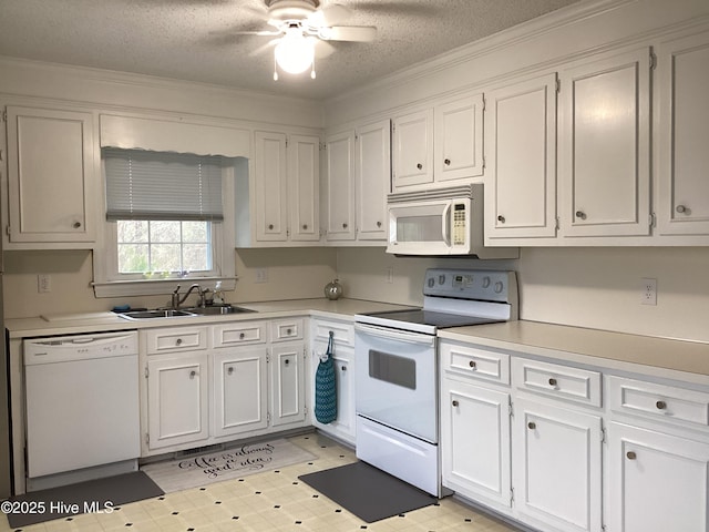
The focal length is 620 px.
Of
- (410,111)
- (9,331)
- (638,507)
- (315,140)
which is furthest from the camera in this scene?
(315,140)

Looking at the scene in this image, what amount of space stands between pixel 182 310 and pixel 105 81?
1.55 m

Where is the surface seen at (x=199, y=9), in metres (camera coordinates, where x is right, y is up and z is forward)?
(-0.71, 1.17, 2.85)

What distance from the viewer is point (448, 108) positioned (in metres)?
3.60

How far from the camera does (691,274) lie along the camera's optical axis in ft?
8.95

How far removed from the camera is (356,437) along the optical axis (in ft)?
12.6

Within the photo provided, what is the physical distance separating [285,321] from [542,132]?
2055 millimetres

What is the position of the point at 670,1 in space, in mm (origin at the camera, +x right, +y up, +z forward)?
(1269, 1060, 2504)

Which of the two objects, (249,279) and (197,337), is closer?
(197,337)

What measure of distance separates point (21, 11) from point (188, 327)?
1887 mm

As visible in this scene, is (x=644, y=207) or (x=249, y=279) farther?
(x=249, y=279)

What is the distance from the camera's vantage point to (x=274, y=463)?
375cm

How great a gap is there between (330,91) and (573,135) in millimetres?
2026

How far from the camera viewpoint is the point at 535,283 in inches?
136

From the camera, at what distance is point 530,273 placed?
349cm

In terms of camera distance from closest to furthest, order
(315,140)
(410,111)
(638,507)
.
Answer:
(638,507)
(410,111)
(315,140)

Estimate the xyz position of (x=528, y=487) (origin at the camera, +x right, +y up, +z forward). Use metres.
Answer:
(0.76, -0.96, 2.72)

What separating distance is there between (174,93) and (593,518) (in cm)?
344

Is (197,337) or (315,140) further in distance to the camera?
(315,140)

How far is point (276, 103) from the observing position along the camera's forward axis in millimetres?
4535

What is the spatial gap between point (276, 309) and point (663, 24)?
9.06 ft

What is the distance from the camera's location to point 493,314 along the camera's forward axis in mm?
3564

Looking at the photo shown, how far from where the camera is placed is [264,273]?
481 cm
